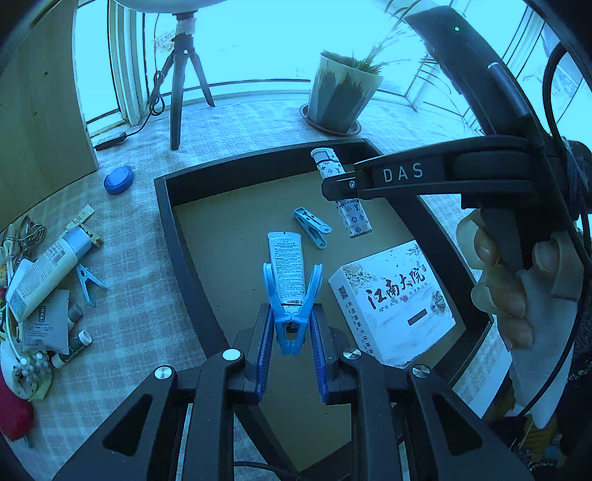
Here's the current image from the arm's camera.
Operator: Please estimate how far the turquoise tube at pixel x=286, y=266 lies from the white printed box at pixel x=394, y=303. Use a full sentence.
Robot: The turquoise tube at pixel x=286, y=266 and the white printed box at pixel x=394, y=303 sit about 11.5 centimeters from each other.
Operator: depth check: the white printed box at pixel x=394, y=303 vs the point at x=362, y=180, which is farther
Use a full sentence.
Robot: Of the white printed box at pixel x=394, y=303 and the point at x=362, y=180, the one with the larger depth is the white printed box at pixel x=394, y=303.
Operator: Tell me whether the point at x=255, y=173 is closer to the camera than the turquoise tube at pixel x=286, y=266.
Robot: no
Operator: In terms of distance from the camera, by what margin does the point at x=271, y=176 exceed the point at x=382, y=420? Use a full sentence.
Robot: The depth of the point at x=271, y=176 exceeds that of the point at x=382, y=420 by 24.7 centimeters.
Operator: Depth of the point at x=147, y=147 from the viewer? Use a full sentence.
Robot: The camera is separated from the point at x=147, y=147 by 29.3 centimeters.
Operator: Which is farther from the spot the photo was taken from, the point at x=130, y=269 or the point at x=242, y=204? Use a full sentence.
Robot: Between the point at x=130, y=269 and the point at x=242, y=204, the object deeper in the scene is the point at x=242, y=204.
